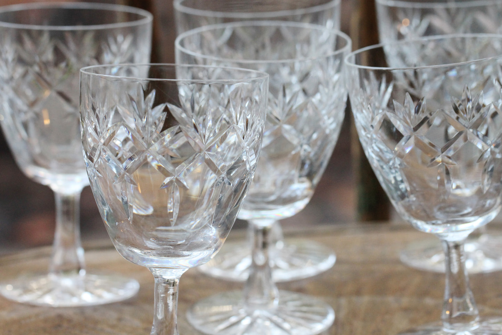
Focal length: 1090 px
Jaw opening for the glass stem @ [457, 290] in m? Round it.
Just about 0.01 meters.

What's the end-to-end length of the glass foot @ [261, 320] in m? Round it.
My estimate is 0.06 meters.

What's your best estimate of how long the glass stem @ [457, 290] is in m? Round it.
Roughly 0.04 meters at its longest.

Length of the straight line joining the glass stem @ [457, 290] and the glass foot @ [261, 320] in m? Round it.
roughly 0.09 meters

